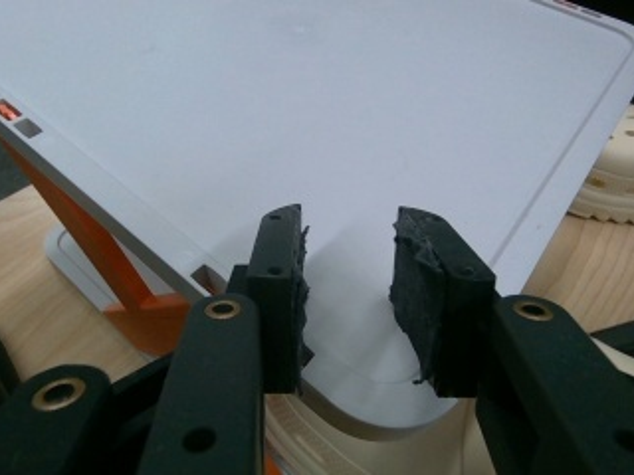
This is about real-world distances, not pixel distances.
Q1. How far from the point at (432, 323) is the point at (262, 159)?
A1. Around 3.2 inches

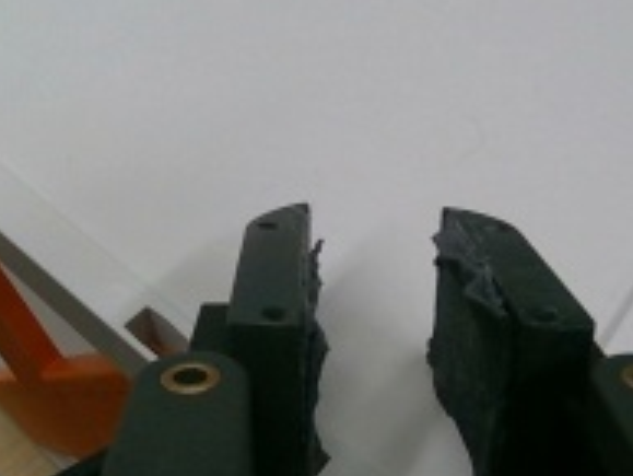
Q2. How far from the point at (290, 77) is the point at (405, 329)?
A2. Around 2.7 inches

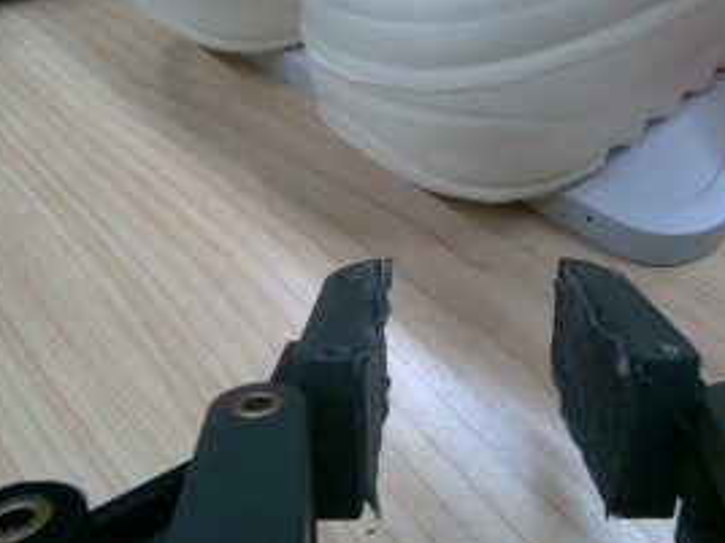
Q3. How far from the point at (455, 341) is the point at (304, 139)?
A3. Around 3.7 inches

